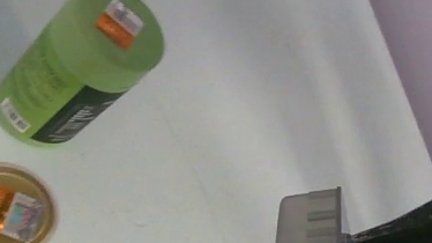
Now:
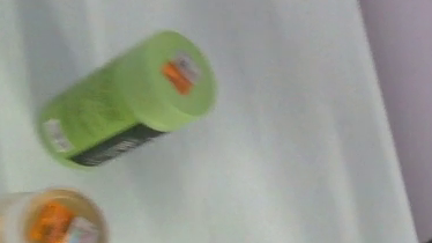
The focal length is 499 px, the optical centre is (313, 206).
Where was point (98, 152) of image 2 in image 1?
[58, 126]
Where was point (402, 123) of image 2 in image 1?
[406, 57]
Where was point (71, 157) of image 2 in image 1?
[33, 137]
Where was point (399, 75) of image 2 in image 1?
[396, 6]
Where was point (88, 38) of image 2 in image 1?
[37, 10]
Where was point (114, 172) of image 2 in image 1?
[87, 147]
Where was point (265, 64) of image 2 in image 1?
[241, 12]
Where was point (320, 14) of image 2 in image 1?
out of view
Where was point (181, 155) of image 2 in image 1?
[160, 120]
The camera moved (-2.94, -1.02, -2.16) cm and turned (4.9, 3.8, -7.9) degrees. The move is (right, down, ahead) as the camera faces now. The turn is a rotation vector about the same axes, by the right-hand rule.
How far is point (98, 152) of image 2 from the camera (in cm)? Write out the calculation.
Match in image 1: (58, 126)
Lens distortion: small
With the camera's turn undone = (58, 126) rotated by (-4.9, -3.8, 7.9) degrees = (30, 130)
Disparity in x = 30 - 98 = -68 px
Pixels from centre = 30 - 313 = -283 px
Depth = (focal length × move right - pixels from centre × move ahead) / disparity = (499 × (-2.94) - (-283) × (-2.16)) / (-68) = (-1467.06 - 611.28) / (-68) = -2078.34 / (-68) = 30.6 cm
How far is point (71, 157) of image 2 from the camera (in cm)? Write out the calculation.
Match in image 1: (33, 137)
Lens distortion: small
With the camera's turn undone = (33, 137) rotated by (-4.9, -3.8, 7.9) degrees = (1, 137)
Disparity in x = 1 - 71 = -70 px
Pixels from centre = 1 - 313 = -312 px
Depth = (focal length × move right - pixels from centre × move ahead) / disparity = (499 × (-2.94) - (-312) × (-2.16)) / (-70) = (-1467.06 - 673.92) / (-70) = -2140.98 / (-70) = 30.6 cm
